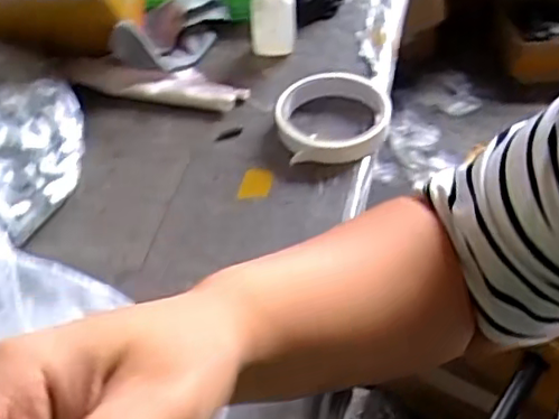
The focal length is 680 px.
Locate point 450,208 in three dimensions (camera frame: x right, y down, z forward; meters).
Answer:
(0.090, 0.000, 0.355)

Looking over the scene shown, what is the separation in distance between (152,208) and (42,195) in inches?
2.94

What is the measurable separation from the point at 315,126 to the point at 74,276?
218mm

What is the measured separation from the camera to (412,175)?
55.49 inches

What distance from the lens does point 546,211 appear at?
0.30 metres

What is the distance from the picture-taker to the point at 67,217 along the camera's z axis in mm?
482

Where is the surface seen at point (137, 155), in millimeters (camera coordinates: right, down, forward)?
(-108, -41, 528)

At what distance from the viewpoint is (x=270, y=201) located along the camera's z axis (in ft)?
1.59

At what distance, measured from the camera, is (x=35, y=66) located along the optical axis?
55.1 cm

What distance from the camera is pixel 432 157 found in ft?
4.75

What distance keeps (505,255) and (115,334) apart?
21.3 centimetres

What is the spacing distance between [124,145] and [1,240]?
158mm

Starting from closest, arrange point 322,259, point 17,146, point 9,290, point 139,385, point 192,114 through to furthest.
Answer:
point 139,385
point 322,259
point 9,290
point 17,146
point 192,114

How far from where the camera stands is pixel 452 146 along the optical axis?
4.874 ft

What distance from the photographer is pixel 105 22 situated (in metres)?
0.53

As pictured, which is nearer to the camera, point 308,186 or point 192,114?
point 308,186

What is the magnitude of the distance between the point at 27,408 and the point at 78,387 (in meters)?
0.01

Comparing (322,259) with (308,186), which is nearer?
(322,259)

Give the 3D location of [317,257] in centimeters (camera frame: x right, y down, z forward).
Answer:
(1.8, 2.2, 32.2)

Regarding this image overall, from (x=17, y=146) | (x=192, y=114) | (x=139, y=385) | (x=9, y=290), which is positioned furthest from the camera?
(x=192, y=114)

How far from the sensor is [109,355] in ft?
0.65

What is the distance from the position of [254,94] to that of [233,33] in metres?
0.08
